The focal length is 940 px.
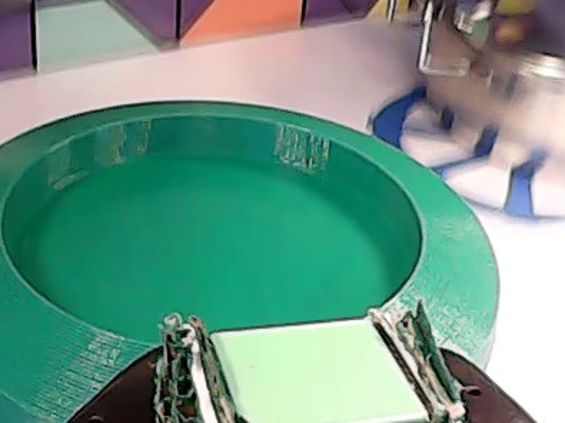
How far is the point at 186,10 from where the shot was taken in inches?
14.68

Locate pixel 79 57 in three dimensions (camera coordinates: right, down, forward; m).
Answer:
(-0.077, -0.058, 0.354)

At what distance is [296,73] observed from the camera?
37.2 cm

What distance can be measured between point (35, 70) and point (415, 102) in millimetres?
142

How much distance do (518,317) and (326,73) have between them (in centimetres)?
16.2

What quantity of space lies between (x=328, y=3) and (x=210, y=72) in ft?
0.254

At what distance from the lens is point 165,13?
1.206 feet

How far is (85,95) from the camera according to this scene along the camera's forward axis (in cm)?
33.7

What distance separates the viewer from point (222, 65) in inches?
14.66

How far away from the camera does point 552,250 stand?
0.273 meters

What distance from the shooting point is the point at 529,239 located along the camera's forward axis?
277 millimetres

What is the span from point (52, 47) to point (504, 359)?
0.205 metres

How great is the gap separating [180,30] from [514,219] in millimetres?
162

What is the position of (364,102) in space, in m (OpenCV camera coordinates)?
(0.031, -0.041, 0.352)

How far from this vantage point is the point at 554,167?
30.0cm

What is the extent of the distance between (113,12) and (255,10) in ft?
0.217

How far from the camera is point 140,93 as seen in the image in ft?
1.120

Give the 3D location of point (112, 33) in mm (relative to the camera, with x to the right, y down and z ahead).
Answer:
(-65, -68, 358)
